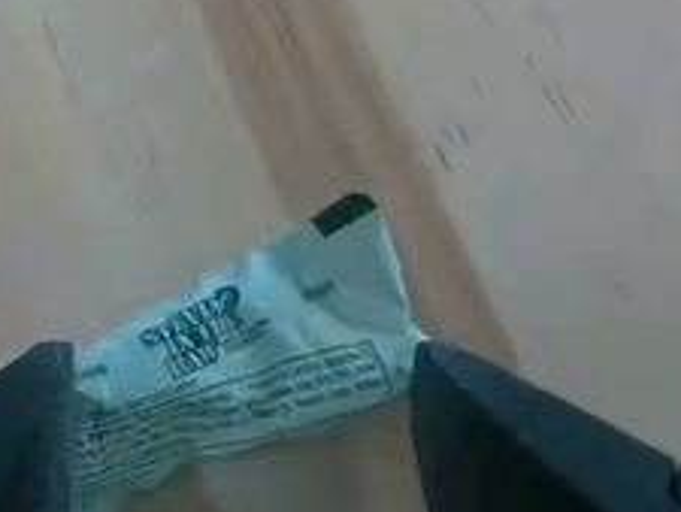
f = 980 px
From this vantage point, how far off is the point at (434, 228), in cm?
13
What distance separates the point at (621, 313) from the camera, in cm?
12
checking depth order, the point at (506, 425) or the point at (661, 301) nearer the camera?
point at (506, 425)
